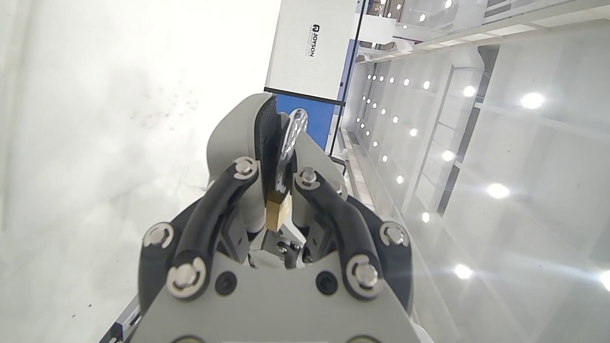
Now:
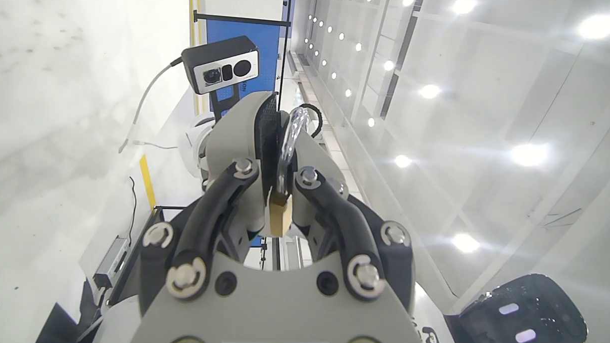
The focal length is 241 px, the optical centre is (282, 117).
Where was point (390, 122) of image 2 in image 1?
[449, 220]
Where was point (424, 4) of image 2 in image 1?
[487, 96]
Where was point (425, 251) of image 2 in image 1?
out of view
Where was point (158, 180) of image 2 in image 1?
hidden
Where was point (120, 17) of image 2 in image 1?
[218, 94]
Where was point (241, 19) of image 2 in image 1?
[299, 95]
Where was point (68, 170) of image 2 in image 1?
[153, 212]
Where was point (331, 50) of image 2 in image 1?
[383, 132]
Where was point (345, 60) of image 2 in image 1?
[398, 144]
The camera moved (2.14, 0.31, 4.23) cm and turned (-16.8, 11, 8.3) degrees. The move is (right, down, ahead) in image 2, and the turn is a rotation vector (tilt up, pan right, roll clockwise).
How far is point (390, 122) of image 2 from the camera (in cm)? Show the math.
Match in image 1: (449, 220)
Lens distortion: small
Corrected for the turn = (449, 220) rotated by (16.8, -11, -8.3) degrees = (387, 120)
Disparity in x = 387 - 390 = -3 px, too small to triangulate
Depth by eye ~ 538.9 cm
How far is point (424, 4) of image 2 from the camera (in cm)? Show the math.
Match in image 1: (487, 96)
Lens distortion: too large to triangulate
Depth by eye ~ 459.7 cm
